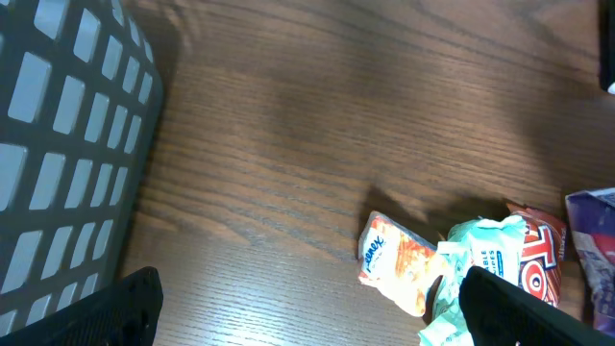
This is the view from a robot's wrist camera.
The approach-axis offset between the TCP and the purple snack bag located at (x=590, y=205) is 13.5 centimetres.
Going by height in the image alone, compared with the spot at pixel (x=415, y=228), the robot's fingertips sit lower.
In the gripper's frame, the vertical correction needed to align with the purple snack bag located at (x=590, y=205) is 5.5 centimetres down.
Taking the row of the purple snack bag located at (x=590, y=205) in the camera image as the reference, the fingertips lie below it.
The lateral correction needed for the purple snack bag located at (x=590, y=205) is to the right.
